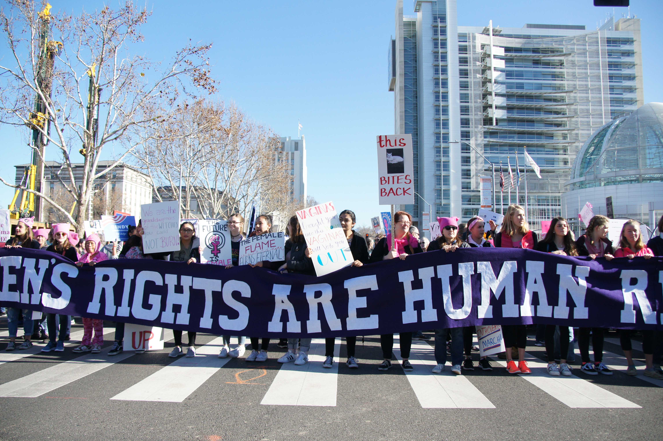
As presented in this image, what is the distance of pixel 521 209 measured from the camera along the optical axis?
238 inches

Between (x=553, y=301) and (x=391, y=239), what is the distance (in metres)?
2.23

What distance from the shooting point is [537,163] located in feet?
260

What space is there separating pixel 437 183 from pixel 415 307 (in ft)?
246

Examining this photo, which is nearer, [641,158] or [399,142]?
[399,142]

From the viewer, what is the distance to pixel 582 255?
20.2 ft

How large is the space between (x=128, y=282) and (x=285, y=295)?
8.03 feet

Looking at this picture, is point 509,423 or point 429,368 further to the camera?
point 429,368

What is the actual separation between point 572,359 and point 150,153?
25700 mm

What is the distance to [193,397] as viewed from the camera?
465 centimetres

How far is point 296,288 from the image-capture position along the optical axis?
6188 millimetres

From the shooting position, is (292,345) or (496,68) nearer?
(292,345)

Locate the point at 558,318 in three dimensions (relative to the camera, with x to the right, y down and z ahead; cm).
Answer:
(293, 126, 575)

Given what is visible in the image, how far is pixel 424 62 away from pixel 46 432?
84.1 metres

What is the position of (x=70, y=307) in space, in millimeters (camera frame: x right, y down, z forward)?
(-3916, 1302, 6684)

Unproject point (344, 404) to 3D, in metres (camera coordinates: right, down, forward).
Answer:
(0.13, 1.86, 4.49)

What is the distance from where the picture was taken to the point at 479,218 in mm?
6512

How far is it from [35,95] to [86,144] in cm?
214

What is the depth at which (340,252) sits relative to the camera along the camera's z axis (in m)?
5.98

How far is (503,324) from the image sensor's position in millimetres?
5746

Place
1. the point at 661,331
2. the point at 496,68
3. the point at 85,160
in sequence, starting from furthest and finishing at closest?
the point at 496,68 → the point at 85,160 → the point at 661,331

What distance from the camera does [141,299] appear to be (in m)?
6.57

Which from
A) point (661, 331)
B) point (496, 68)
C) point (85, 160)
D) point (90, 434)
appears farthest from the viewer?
point (496, 68)
